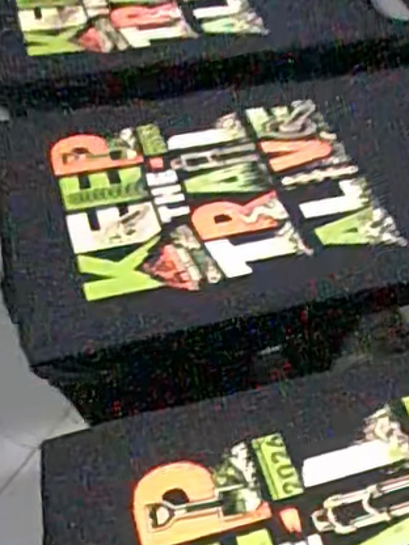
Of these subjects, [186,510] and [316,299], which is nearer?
[186,510]

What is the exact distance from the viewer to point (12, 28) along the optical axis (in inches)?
41.68

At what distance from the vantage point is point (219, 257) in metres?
0.780

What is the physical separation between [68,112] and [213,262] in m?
0.380

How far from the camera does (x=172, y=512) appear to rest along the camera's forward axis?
0.586 m

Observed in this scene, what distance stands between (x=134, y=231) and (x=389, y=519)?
0.397 m

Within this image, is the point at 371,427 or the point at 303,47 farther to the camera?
the point at 303,47

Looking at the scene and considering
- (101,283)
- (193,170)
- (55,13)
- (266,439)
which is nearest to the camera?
(266,439)

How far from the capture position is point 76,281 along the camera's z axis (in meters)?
0.767

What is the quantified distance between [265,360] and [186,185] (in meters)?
0.222

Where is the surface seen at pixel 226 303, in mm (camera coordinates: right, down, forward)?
(23, 32, 761)

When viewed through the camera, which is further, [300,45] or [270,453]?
[300,45]

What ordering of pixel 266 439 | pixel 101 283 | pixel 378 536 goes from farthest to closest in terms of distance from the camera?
1. pixel 101 283
2. pixel 266 439
3. pixel 378 536

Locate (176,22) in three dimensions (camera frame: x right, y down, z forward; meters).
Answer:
(-0.037, -0.345, 1.064)

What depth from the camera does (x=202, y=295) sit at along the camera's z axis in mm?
757

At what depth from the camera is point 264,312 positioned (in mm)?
765

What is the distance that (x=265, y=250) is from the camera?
78.7cm

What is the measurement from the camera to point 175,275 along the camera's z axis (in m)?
0.757

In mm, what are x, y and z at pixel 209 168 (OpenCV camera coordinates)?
(7, -119, 868)

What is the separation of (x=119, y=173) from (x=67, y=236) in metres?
0.099

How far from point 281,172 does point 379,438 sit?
1.197 feet

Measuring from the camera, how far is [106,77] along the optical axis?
103.5 centimetres

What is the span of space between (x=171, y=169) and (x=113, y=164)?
6.9 cm
